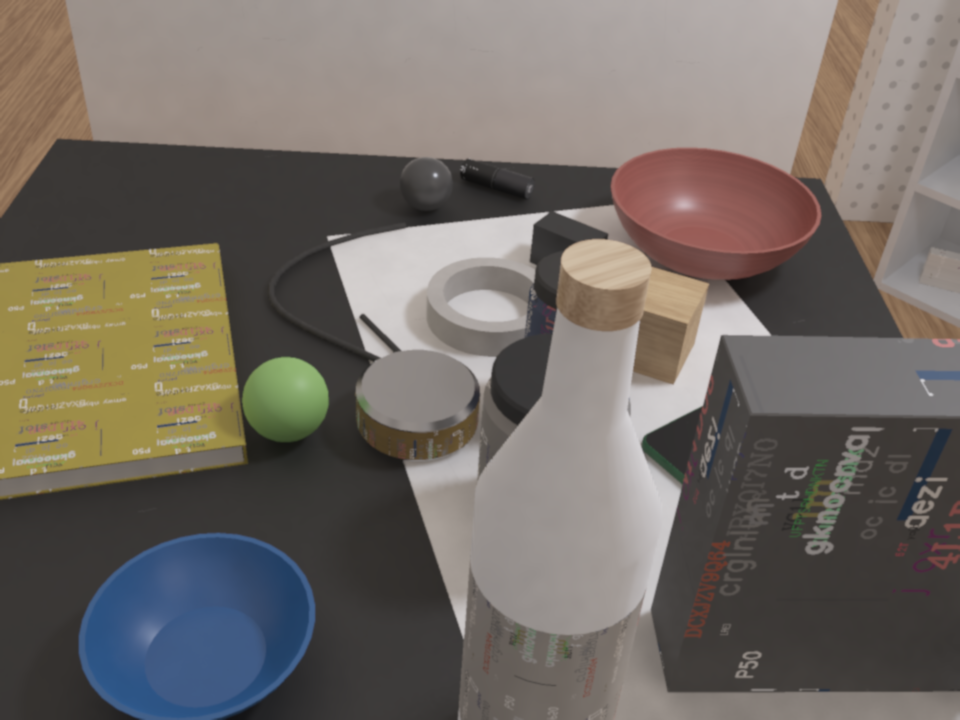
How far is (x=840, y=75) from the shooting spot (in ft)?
9.578

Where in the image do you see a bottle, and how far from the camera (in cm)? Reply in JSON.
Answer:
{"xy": [566, 515], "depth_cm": 37.7}

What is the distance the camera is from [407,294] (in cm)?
83.8

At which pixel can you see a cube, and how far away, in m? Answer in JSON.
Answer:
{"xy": [668, 325], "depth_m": 0.738}

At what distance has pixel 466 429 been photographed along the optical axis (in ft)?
2.256

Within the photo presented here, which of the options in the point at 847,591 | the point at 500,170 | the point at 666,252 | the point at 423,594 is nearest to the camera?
the point at 847,591

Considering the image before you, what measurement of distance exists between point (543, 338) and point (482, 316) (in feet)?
0.717

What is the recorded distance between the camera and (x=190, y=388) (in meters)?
0.707

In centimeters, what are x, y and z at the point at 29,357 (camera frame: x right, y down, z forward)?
(-31.9, -0.2, 72.3)

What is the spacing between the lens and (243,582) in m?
0.585

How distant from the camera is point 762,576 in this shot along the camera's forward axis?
1.637 ft

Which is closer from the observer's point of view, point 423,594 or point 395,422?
point 423,594

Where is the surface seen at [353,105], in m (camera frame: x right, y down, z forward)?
(-0.138, -0.278, 1.117)

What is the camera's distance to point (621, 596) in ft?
1.313

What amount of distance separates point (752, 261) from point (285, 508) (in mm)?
419

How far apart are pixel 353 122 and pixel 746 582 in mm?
779

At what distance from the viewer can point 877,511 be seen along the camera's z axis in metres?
0.472

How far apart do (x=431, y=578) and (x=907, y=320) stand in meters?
1.639

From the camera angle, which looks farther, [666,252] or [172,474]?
[666,252]
